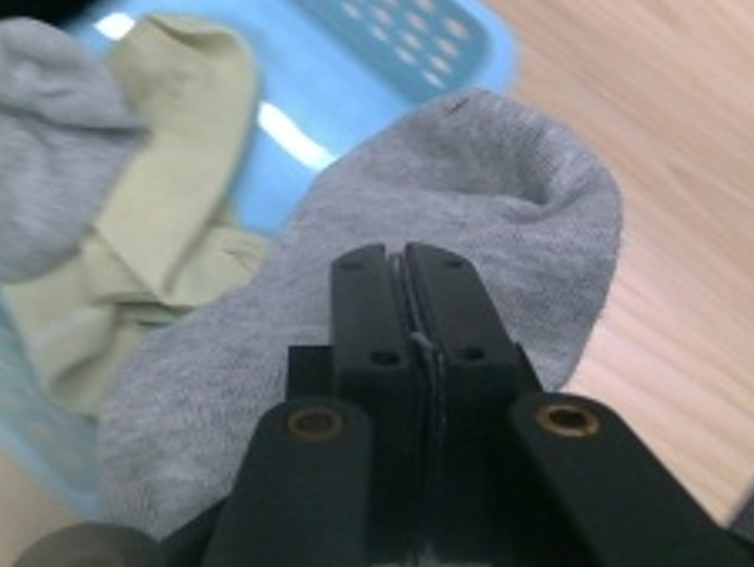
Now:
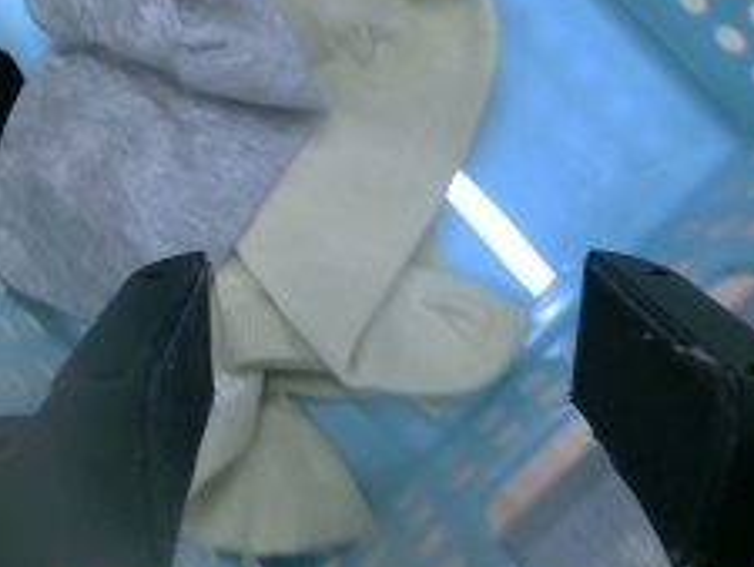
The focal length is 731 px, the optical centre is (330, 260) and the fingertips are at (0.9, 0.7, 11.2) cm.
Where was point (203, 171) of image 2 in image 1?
[66, 175]
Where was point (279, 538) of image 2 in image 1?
[118, 409]
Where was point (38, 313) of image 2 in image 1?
out of view
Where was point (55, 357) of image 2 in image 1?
out of view
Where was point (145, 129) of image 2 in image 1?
[27, 151]
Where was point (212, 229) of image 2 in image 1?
[74, 213]
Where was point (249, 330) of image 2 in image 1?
[103, 277]
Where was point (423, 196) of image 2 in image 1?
[214, 178]
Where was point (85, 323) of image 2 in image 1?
out of view
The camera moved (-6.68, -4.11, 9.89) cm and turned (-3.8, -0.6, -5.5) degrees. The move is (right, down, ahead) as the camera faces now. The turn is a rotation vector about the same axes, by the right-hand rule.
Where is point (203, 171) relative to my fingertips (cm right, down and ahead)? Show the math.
Same point in image 1: (66, 175)
Lens distortion: small
With the camera's turn undone = (66, 175) rotated by (3.8, 0.6, 5.5) degrees = (83, 101)
Shift in x = 83 - 203 = -120 px
Pixels from centre = 83 - 330 = -247 px
Depth = (focal length * move right - pixels from centre * move ahead) / shift = (731 * (-6.68) - (-247) * 9.89) / (-120) = (-4883.08 - (-2442.83)) / (-120) = -2440.25 / (-120) = 20.3 cm
Right of the camera = (x - centre x) * depth / focal length = (203 - 330) * 20.3 / 731 = -3.5 cm
Down from the camera = (y - centre y) * depth / focal length = (171 - 260) * 20.3 / 731 = -2.5 cm
From the fingertips = (right, down, depth) - fingertips = (-3.5, -2.5, 20.3) - (0.9, 0.7, 11.2) = (-4.4, -3.2, 9.1) cm
Between the fingers? no
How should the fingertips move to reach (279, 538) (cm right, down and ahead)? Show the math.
Same point in image 1: (118, 409)
Lens distortion: small
With the camera's turn undone = (118, 409) rotated by (3.8, 0.6, 5.5) degrees = (118, 339)
Shift in y = 339 - 538 = -199 px
Pixels from centre = 339 - 260 = 79 px
Depth = (focal length * move down - pixels from centre * move ahead) / shift = (731 * (-4.11) - 79 * 9.89) / (-199) = (-3004.41 - 781.31) / (-199) = -3785.72 / (-199) = 19.0 cm
Right of the camera = (x - centre x) * depth / focal length = (279 - 330) * 19.0 / 731 = -1.3 cm
Down from the camera = (y - centre y) * depth / focal length = (538 - 260) * 19.0 / 731 = 7.2 cm
From the fingertips = (right, down, depth) - fingertips = (-1.3, 7.2, 19.0) - (0.9, 0.7, 11.2) = (-2.2, 6.5, 7.8) cm
Between the fingers? no
